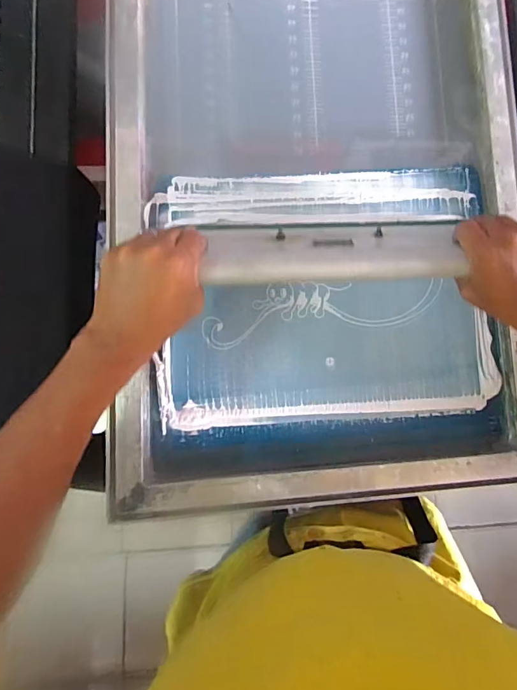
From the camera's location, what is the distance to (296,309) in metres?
0.495

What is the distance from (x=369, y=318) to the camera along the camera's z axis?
1.618 feet

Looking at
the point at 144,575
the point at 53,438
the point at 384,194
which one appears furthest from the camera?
the point at 144,575

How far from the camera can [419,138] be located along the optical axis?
1.556 ft

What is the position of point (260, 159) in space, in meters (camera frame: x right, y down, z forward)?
(0.004, -0.217, 0.490)

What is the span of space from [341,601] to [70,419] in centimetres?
23.8

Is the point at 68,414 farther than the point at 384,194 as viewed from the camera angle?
No

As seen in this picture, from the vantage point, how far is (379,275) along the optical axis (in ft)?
1.318

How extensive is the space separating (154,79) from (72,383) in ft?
1.167

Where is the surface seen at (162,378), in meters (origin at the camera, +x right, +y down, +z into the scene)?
(-0.097, 0.030, 0.506)

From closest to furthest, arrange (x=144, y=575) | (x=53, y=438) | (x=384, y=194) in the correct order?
(x=53, y=438)
(x=384, y=194)
(x=144, y=575)

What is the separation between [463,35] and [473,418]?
46.8cm

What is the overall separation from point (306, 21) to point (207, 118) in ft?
0.567

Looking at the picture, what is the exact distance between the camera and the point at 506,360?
47.0 cm

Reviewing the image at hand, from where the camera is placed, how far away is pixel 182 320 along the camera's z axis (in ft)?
1.315

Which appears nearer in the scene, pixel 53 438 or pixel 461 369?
pixel 53 438

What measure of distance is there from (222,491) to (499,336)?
34.4 cm

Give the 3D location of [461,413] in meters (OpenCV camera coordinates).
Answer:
(0.234, 0.077, 0.486)

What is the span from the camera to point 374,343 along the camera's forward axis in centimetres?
49.2

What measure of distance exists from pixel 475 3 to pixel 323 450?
0.558m

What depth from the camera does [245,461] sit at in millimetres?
501

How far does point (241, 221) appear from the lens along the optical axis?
48.6 cm
